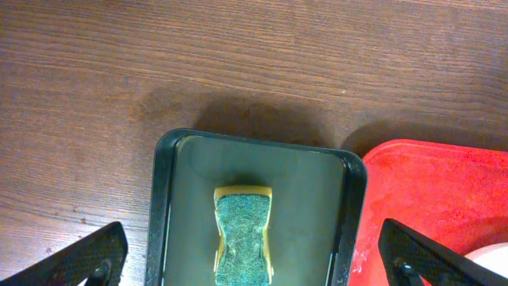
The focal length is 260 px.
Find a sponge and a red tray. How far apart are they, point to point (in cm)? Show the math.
Sponge: pixel (242, 267), depth ≈ 24.5 cm
Red tray: pixel (438, 187), depth ≈ 26.4 cm
Difference in the image plane ≈ 21.4 cm
Depth difference = 26.4 - 24.5 = 1.9 cm
Distance = sqrt(difference in the image plane^2 + depth difference^2) = sqrt(21.4^2 + 1.9^2) = 21.5 cm
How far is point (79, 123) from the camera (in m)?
0.269
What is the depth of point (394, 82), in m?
0.259
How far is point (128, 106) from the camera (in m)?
0.267
